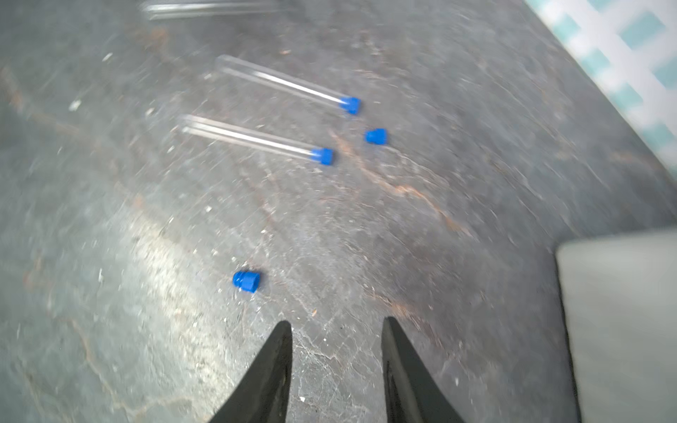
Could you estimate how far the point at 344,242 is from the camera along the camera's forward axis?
0.239 meters

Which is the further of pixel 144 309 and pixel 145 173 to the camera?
pixel 145 173

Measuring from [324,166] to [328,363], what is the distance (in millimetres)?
177

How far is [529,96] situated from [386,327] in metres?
0.360

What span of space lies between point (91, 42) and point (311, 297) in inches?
13.75

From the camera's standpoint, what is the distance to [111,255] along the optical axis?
21.4 centimetres

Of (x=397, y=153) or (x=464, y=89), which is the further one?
(x=464, y=89)

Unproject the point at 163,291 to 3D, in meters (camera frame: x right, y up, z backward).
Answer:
(-0.152, -0.072, -0.212)

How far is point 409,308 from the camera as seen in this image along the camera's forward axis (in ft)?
0.761

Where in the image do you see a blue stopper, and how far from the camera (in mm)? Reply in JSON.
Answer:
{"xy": [323, 156], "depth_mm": 245}

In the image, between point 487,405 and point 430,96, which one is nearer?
point 487,405

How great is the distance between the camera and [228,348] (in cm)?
20.8

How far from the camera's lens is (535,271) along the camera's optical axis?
0.254m

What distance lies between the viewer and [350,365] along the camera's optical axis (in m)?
0.216

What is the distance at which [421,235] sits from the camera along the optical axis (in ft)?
0.818

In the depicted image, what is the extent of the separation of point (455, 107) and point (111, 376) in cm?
42.2

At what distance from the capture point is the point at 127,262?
214mm

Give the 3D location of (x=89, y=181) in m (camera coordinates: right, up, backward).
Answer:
(-0.233, 0.020, -0.226)
